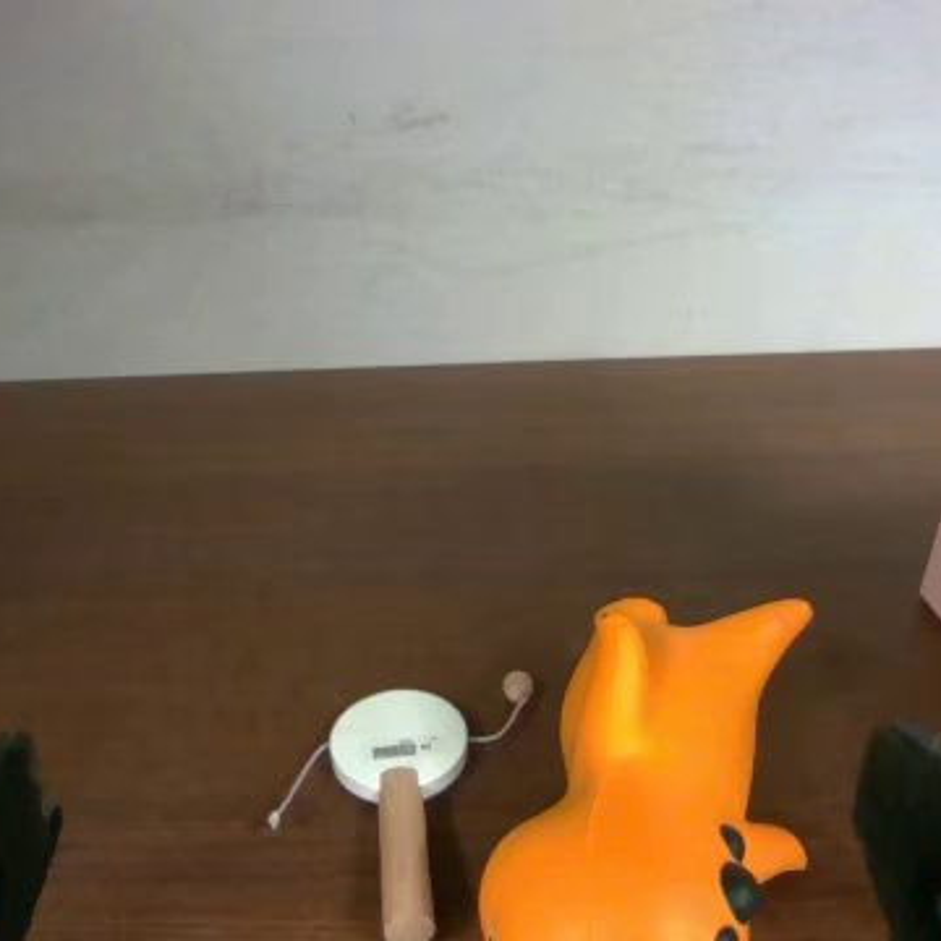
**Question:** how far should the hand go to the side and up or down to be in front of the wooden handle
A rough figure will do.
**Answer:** Just 17 millimeters to the left and 148 millimeters down.

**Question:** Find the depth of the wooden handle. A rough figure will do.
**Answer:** Its depth is about 257 millimeters.

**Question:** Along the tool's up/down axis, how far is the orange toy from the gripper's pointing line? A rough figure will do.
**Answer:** A correction of 104 millimeters down.

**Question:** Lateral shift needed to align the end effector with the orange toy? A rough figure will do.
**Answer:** 43 millimeters to the right to line up with the orange toy.

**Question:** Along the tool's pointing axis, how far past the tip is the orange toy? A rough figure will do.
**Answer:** About 73 millimeters, forward only.

